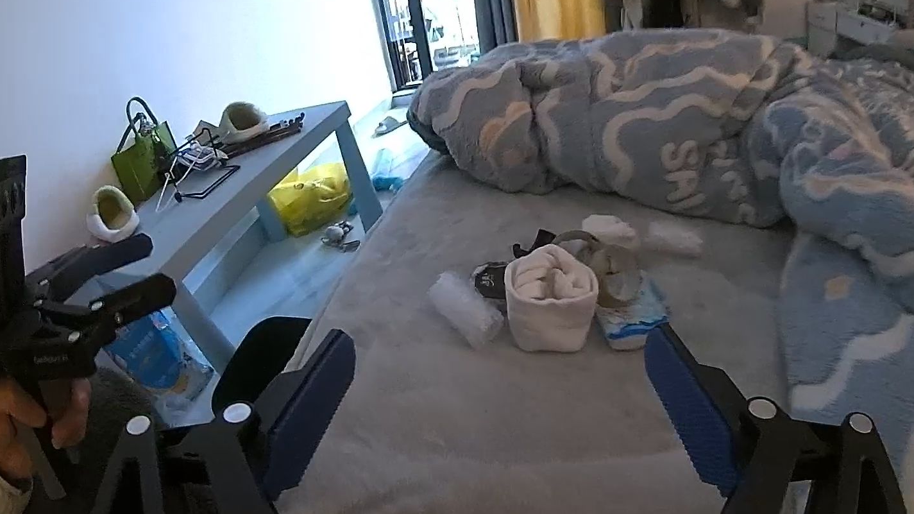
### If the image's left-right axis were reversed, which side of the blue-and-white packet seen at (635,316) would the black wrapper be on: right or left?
right

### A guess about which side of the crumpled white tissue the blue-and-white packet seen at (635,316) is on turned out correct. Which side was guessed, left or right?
right

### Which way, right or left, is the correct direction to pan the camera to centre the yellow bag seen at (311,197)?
left

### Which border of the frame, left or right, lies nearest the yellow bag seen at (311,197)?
left

